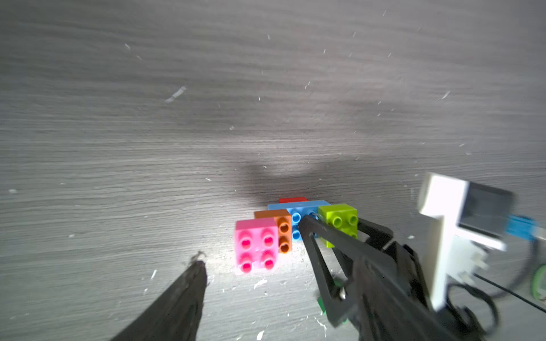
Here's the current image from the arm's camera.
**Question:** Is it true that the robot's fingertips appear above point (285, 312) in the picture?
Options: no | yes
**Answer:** yes

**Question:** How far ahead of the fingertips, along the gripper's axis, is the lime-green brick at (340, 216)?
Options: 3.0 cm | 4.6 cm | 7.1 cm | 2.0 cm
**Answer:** 7.1 cm

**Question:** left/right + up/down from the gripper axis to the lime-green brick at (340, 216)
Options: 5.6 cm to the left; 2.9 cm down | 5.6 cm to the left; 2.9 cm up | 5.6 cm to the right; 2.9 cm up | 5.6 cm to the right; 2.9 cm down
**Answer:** 5.6 cm to the right; 2.9 cm down

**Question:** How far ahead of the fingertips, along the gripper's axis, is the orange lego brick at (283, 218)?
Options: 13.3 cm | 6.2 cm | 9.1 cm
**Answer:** 6.2 cm

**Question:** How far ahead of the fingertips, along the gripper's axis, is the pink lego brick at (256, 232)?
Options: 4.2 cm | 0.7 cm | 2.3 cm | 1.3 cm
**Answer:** 4.2 cm

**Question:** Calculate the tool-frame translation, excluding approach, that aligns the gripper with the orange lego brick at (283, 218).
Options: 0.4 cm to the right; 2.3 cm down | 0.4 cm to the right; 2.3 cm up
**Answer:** 0.4 cm to the right; 2.3 cm down

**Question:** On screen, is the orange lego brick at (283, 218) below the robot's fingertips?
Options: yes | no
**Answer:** no

